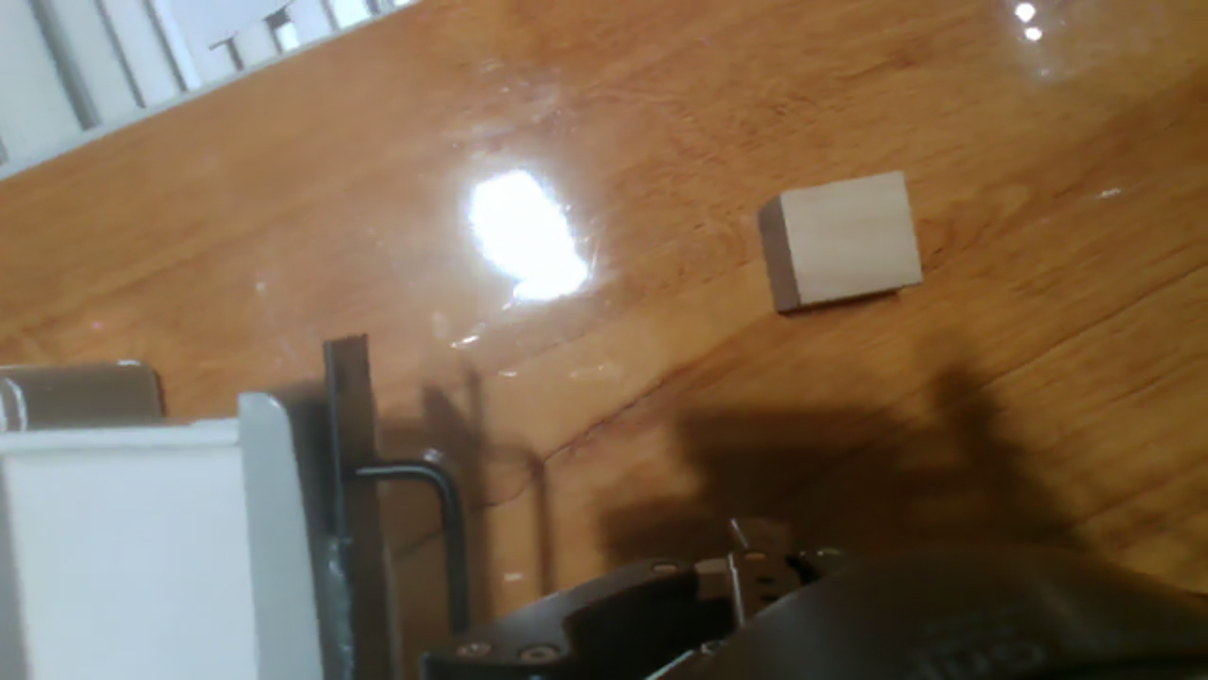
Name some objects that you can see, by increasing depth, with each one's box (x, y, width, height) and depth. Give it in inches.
white plastic box: [0, 395, 336, 285]; 10.9 in
wooden block: [759, 172, 164, 140]; 13.5 in

